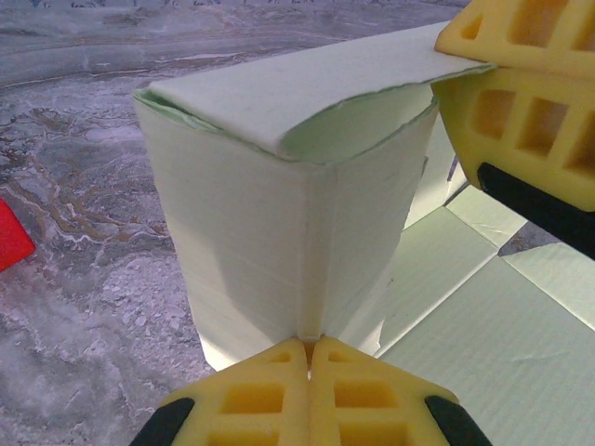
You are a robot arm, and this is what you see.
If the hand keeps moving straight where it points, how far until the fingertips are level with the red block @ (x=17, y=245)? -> About 57 mm along the axis.
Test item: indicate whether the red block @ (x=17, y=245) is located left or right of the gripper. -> Pretty sure it's left.
